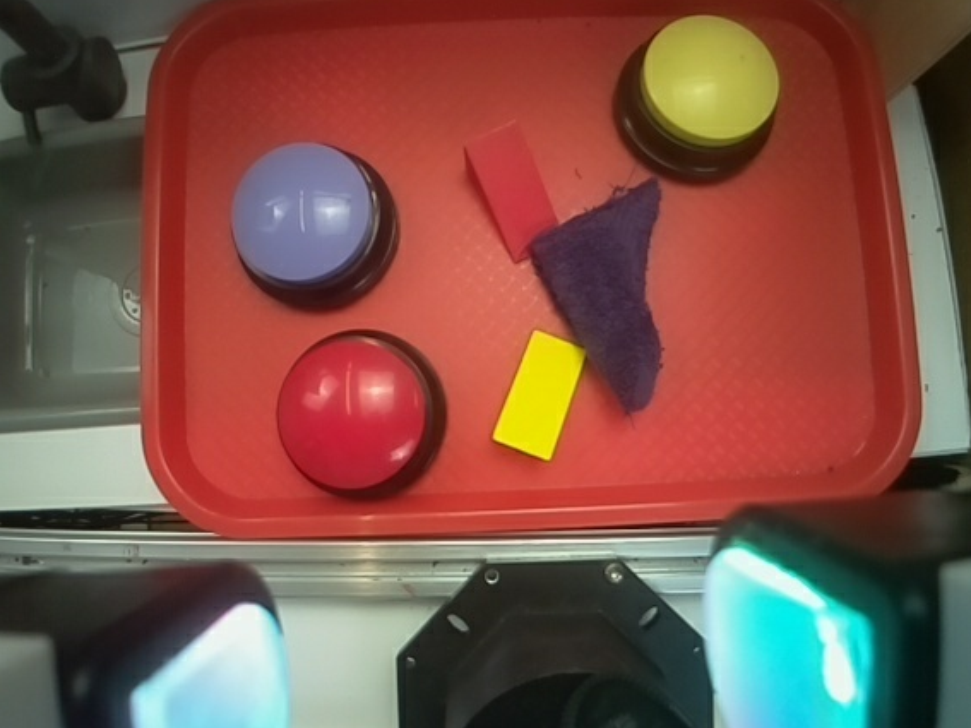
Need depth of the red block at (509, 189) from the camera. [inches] 11.3 in
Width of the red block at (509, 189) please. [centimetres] 3.1 cm
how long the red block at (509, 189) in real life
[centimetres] 5.7 cm
